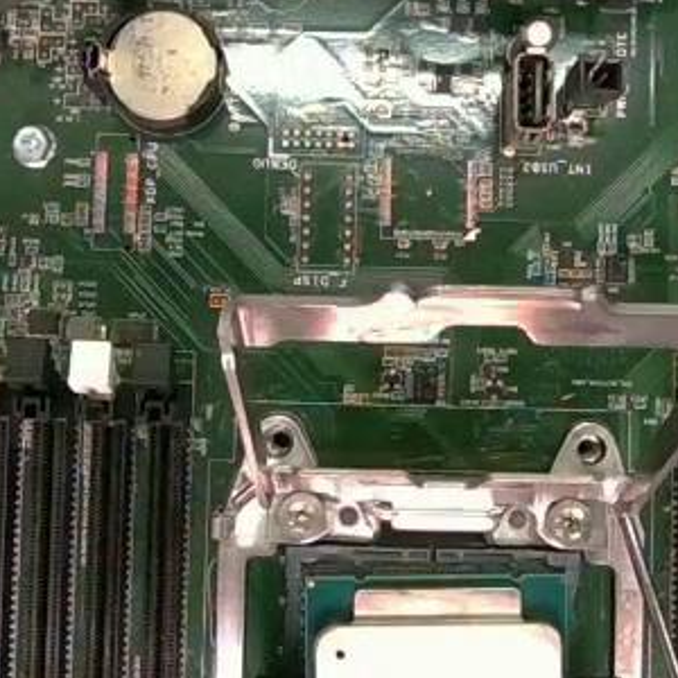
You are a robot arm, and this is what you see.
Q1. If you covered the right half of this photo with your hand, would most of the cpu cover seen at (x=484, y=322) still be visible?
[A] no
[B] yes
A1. A

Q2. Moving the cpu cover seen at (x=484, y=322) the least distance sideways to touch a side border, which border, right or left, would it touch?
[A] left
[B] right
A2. B

